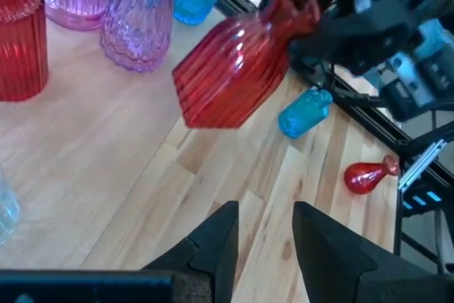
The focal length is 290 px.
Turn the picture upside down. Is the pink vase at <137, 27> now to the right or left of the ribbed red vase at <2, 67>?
left
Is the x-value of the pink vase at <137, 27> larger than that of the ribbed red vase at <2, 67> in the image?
yes
